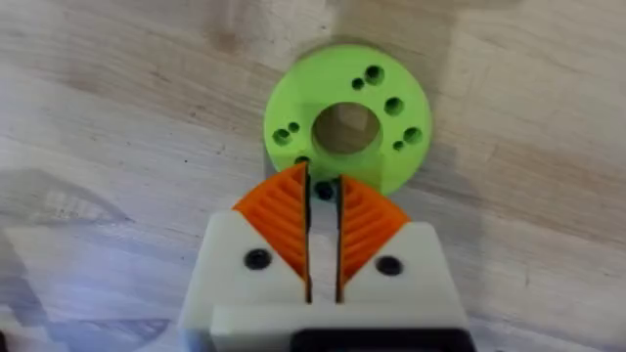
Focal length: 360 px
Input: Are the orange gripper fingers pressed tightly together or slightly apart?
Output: slightly apart
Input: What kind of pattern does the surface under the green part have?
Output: woodgrain
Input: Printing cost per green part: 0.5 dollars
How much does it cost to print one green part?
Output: 0.5 dollars
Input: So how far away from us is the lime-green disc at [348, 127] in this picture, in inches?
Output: approx. 8.1 inches
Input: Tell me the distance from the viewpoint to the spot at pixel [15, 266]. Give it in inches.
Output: approx. 10.3 inches
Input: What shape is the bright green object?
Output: It is a round ring with a hole in the middle.
